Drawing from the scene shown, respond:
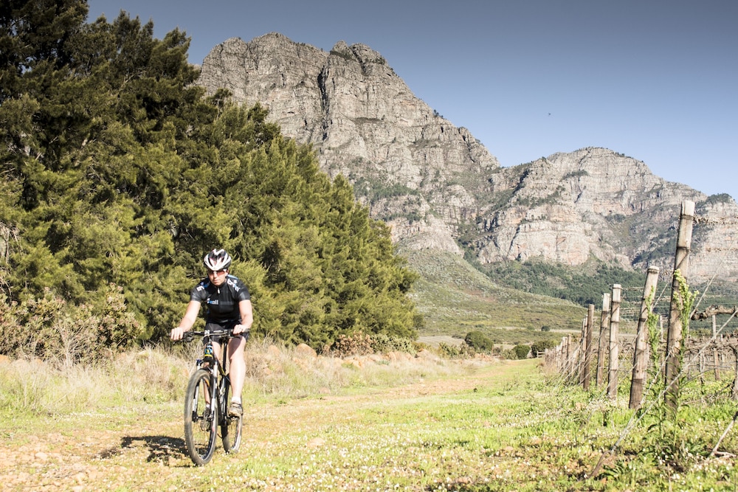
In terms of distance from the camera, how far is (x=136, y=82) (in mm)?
20188

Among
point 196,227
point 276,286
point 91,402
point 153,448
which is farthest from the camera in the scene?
point 276,286

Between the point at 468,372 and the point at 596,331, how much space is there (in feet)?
28.0

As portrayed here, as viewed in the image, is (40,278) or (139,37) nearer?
(40,278)

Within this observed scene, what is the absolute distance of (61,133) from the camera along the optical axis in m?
16.4

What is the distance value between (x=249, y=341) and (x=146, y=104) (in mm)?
10652

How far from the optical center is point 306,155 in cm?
3219

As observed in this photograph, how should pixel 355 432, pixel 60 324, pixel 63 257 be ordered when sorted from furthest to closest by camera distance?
pixel 63 257
pixel 60 324
pixel 355 432

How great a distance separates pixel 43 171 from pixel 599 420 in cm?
1645

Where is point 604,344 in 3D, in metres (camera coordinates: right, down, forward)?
(6.35, 2.66, 13.62)

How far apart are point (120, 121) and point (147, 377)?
35.7ft

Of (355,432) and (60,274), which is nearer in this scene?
(355,432)

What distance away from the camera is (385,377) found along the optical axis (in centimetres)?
2206

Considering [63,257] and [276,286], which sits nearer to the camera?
[63,257]

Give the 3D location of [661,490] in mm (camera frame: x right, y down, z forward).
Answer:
(2431, 2035, 4199)

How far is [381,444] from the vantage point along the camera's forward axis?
6.77 meters

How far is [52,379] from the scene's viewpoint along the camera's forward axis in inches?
404

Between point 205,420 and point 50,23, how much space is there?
1770 cm

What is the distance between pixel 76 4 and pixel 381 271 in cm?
2503

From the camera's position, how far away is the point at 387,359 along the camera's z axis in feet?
93.1

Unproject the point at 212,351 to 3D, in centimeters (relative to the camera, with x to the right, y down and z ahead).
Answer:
(-195, 132, 633)

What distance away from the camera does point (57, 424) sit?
8164 mm

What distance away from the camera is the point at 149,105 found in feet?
68.6
